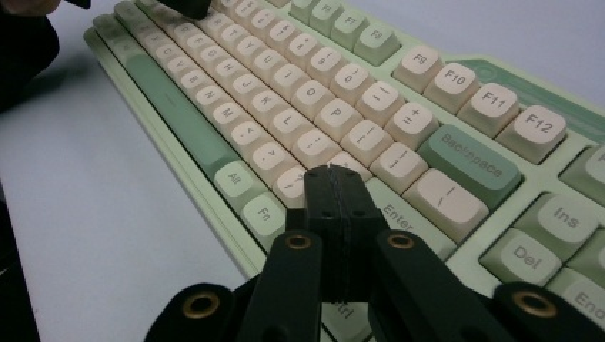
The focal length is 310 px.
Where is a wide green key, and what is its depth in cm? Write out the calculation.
Pixel: (485, 174)
Opposite edges: (432, 135), (510, 192)
Apparent size = √((510 - 432)² + (192 - 135)²) = 97 px
Real size ≈ 3.6 cm
Depth = focal length · real size / apparent size = 310 · 3.6 / 97 = 11.5 cm
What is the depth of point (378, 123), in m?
0.143
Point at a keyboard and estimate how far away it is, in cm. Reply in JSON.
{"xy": [283, 87], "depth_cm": 16.3}
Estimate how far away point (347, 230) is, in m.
0.071
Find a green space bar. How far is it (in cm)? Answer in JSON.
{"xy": [209, 148], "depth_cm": 15.3}
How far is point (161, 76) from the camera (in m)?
0.188
